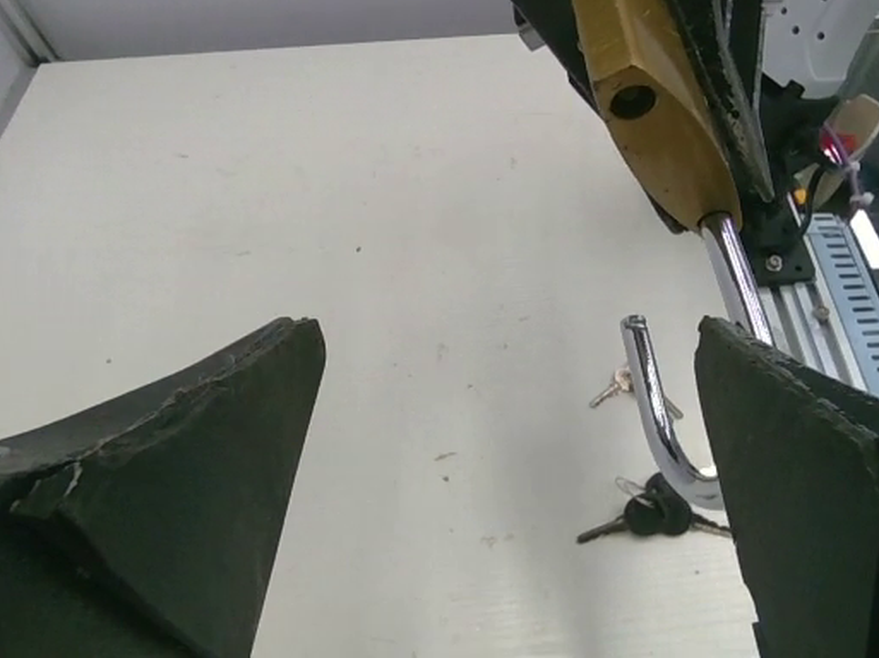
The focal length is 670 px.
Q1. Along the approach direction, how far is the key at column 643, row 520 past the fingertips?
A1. 6.9 cm.

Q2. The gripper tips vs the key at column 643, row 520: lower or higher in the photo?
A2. Higher.

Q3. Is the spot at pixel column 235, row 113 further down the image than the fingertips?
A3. No.

